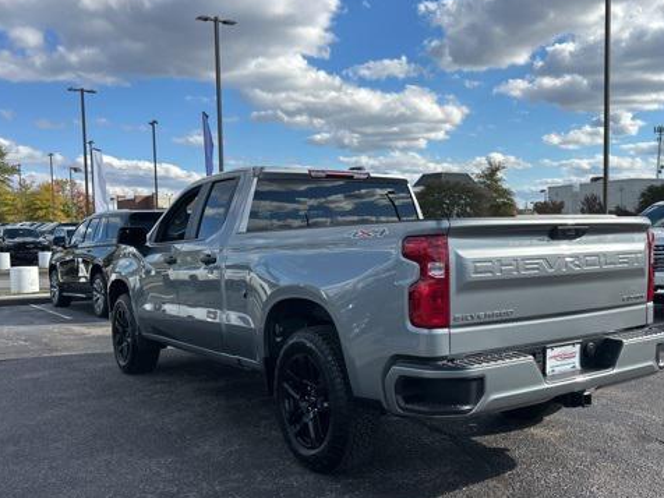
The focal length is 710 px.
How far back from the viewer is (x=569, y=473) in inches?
162

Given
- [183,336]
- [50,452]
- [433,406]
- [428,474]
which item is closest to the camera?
[433,406]

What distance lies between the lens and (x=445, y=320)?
138 inches

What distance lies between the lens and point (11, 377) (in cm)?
756

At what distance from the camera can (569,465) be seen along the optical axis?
4264mm

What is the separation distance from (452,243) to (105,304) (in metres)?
10.2

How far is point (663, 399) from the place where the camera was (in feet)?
18.8

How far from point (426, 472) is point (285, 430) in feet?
3.11

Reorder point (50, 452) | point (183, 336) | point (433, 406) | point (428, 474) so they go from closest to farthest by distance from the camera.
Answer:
1. point (433, 406)
2. point (428, 474)
3. point (50, 452)
4. point (183, 336)

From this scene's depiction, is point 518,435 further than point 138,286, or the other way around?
point 138,286

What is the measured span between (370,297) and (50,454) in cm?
266

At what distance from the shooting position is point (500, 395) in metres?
3.54

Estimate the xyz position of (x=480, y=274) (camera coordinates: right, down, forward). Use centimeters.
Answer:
(76, 13, 359)

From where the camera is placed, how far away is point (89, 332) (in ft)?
35.1

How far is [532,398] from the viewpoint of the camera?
3.70 meters

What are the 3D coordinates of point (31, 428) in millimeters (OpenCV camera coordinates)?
(-2300, 1383, 5533)

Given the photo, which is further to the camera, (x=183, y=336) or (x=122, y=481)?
(x=183, y=336)

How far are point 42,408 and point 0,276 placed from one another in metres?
19.5

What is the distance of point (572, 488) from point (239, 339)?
252 cm

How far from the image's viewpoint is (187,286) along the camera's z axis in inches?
234

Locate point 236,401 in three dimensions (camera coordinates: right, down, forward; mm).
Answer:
(-828, 1325, 6179)

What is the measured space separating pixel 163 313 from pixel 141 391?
0.84 meters

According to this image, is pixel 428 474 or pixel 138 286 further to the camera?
pixel 138 286
